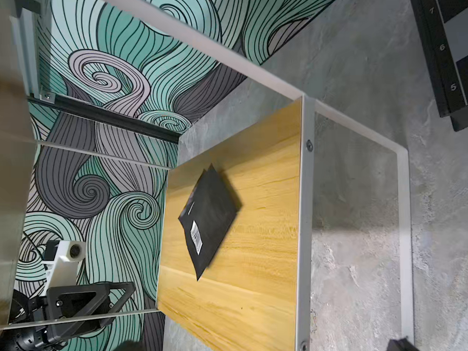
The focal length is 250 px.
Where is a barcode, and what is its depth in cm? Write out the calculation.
Position in the image: (193, 231)
Opposite edges: (192, 224), (200, 251)
Apparent size = √((200 − 192)² + (251 − 224)²) = 28 px
Real size ≈ 3.2 cm
Depth = focal length × real size ÷ apparent size = 250 × 3.2 ÷ 28 = 28.6 cm
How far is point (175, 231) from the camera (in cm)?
34.1
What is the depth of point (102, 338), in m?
0.696
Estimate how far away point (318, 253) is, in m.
0.350
